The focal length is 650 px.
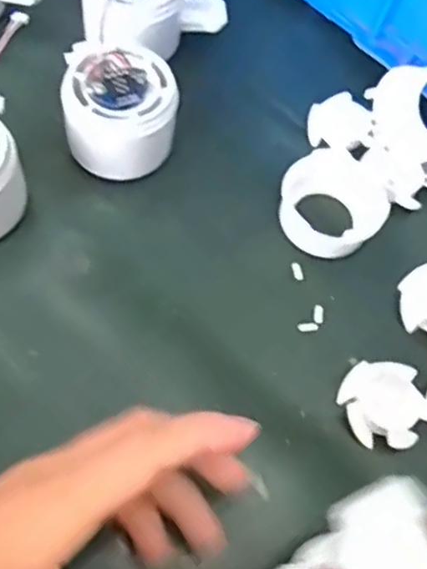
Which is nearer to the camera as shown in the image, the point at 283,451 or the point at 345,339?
the point at 283,451

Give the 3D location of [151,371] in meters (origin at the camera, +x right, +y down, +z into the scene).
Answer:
(-0.031, 0.042, 0.323)

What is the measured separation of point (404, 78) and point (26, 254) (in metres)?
0.236

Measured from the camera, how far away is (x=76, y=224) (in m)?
0.342

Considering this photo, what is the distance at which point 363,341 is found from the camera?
0.340 meters

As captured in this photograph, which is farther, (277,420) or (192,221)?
(192,221)

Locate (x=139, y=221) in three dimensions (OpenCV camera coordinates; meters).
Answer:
(-0.041, -0.035, 0.352)

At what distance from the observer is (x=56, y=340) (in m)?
0.321

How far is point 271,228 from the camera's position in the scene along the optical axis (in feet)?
1.181

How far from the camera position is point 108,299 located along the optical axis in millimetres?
332

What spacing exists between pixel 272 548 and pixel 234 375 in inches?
3.11

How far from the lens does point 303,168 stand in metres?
0.354

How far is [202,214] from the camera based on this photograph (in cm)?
35.7

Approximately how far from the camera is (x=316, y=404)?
0.322 m

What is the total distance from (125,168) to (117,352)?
0.319 feet

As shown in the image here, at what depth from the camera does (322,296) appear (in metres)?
0.348

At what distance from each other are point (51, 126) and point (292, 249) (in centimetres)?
15.2

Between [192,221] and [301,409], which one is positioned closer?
[301,409]

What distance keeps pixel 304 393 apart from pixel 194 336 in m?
0.061

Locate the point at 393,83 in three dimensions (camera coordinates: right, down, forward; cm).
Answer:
(10.5, -11.8, 37.8)

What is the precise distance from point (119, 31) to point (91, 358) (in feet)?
0.576
